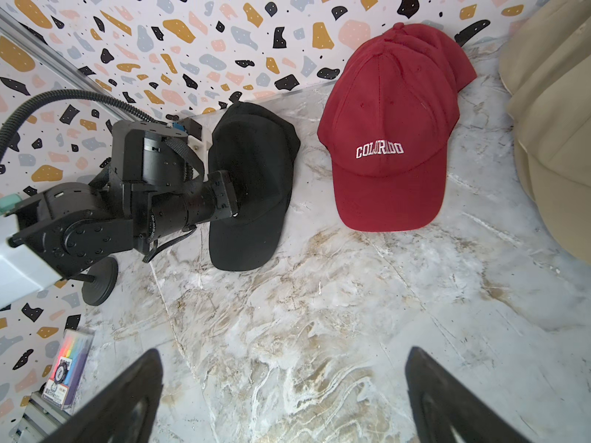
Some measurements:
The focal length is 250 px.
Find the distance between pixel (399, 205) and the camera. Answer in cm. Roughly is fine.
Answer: 36 cm
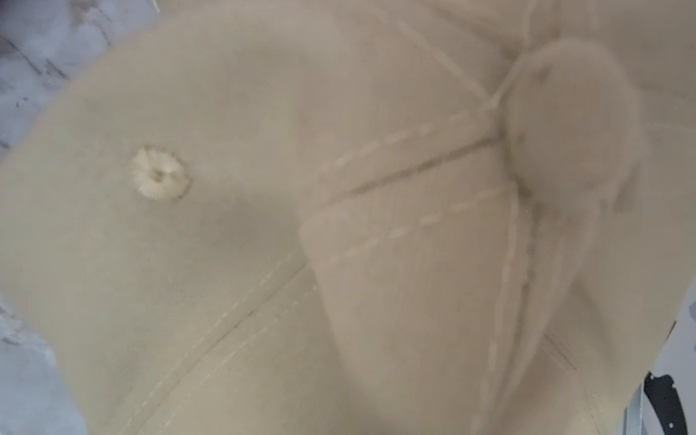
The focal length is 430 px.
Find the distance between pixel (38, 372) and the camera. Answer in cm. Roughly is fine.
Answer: 18 cm
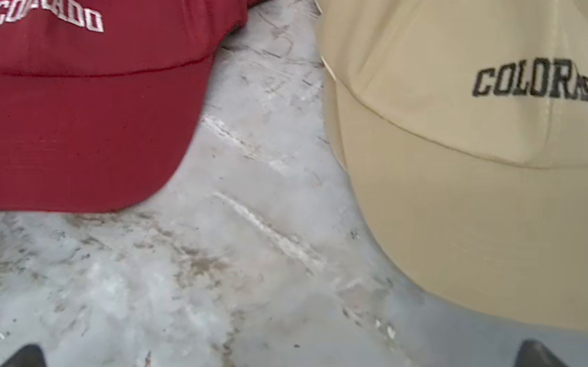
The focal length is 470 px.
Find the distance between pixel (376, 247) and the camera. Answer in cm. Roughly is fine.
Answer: 24 cm
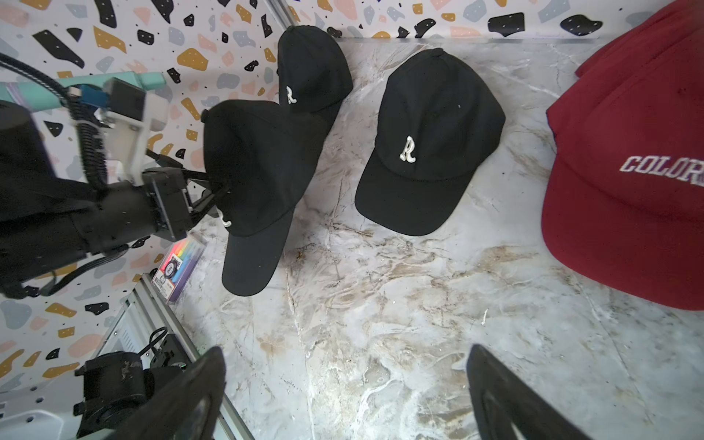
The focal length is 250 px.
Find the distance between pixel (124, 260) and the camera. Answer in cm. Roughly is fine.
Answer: 60 cm
